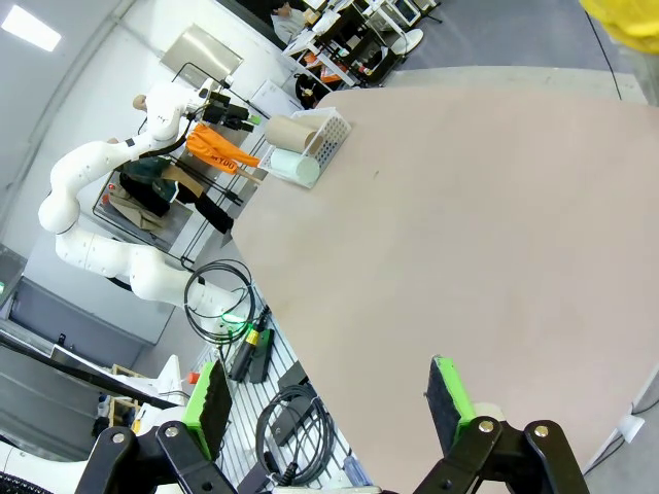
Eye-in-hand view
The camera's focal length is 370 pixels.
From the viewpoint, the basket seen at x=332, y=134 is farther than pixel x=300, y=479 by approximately 0.226 meters.
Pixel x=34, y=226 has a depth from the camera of 3.503 meters.
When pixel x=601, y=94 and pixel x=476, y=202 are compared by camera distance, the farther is pixel x=601, y=94.
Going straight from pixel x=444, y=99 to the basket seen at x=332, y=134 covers 0.313 meters.
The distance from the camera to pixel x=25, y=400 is 2.252 meters.
